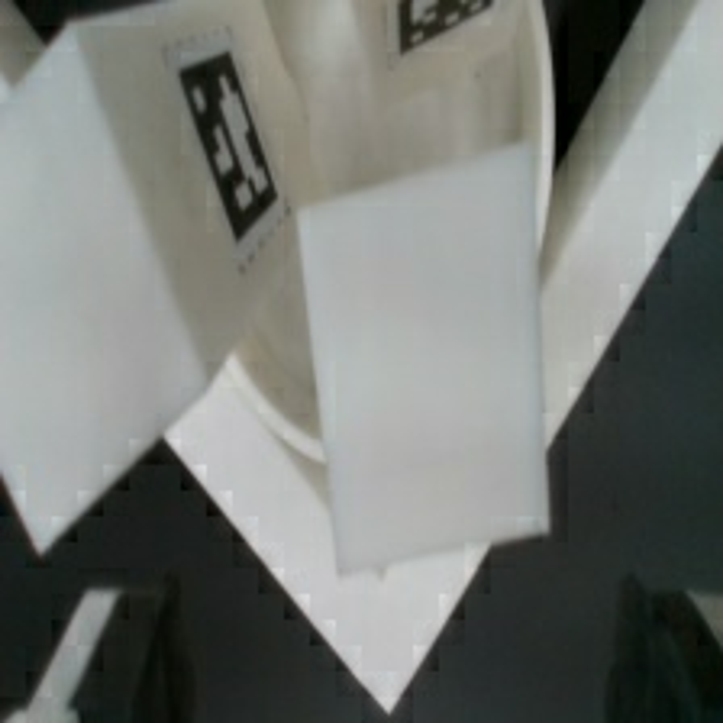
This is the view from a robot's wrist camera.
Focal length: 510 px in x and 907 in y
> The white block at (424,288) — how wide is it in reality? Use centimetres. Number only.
3.4
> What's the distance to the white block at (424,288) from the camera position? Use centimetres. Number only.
7.8
